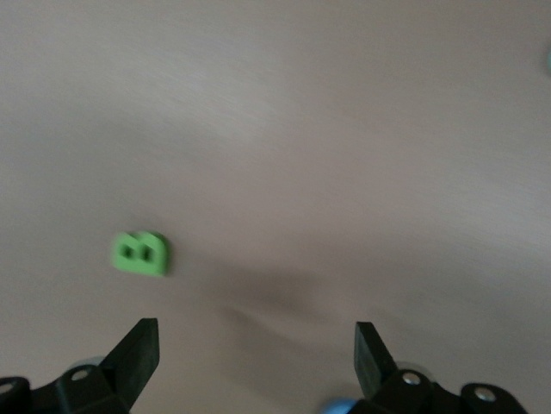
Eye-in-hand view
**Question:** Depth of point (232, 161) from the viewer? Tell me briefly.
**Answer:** Seen from the camera, point (232, 161) lies at a depth of 7.6 inches.

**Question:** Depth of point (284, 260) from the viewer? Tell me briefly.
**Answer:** Seen from the camera, point (284, 260) lies at a depth of 7.6 inches.

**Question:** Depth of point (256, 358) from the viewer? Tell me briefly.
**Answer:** Seen from the camera, point (256, 358) lies at a depth of 8.0 inches.

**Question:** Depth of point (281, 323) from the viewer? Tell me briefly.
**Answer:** Seen from the camera, point (281, 323) lies at a depth of 7.8 inches.

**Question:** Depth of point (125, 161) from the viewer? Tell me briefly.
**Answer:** Seen from the camera, point (125, 161) lies at a depth of 7.9 inches.

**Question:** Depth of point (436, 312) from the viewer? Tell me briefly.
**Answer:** Seen from the camera, point (436, 312) lies at a depth of 7.4 inches.

